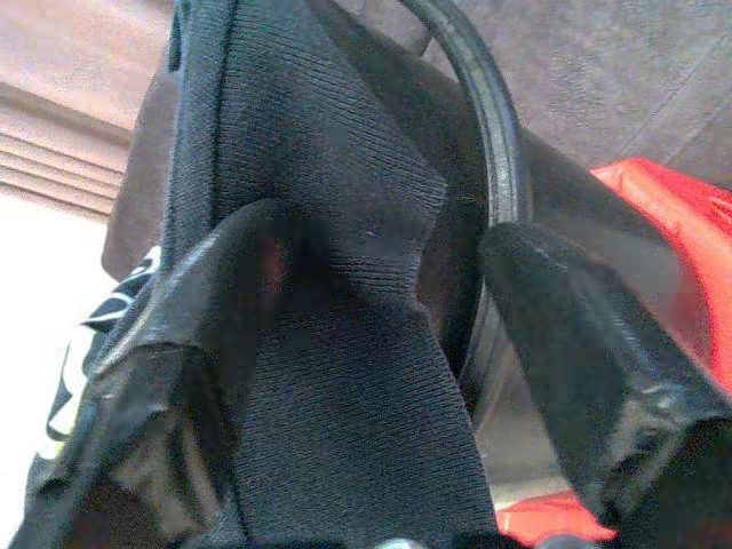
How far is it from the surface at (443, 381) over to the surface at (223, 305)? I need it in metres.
Best guess: 0.059 metres.
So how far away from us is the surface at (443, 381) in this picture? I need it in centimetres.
Around 10.8 centimetres.
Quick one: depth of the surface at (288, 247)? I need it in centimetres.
9.6 centimetres from the camera.
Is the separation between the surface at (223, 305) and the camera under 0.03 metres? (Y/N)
N
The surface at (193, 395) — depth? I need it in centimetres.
6.0 centimetres.
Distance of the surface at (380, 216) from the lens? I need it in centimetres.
I'd say 10.8 centimetres.
